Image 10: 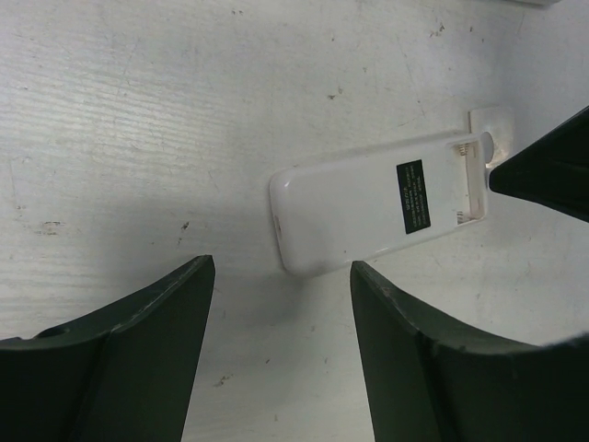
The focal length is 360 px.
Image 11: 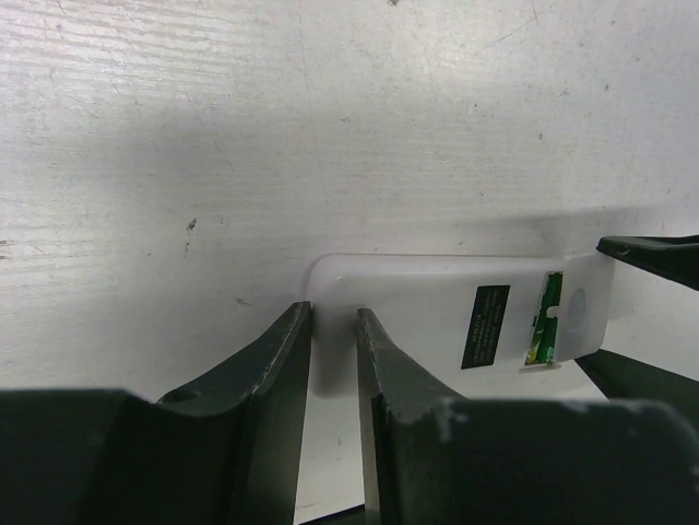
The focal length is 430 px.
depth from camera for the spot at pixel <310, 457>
18.5 centimetres

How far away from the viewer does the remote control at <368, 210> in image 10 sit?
18.0 centimetres

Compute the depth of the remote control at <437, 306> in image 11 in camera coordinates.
16.5 centimetres

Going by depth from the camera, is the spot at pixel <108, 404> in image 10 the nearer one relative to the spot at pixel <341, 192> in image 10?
Yep

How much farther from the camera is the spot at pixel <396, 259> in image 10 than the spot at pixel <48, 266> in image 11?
8.8 centimetres

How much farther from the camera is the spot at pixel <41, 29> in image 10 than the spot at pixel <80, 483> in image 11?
10.7 centimetres

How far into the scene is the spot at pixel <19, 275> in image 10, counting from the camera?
14.2 centimetres

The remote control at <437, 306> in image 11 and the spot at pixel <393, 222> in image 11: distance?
3.6 centimetres

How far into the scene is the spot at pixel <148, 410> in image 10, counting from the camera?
8.7 centimetres

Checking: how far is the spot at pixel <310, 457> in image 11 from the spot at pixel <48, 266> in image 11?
12.5 centimetres

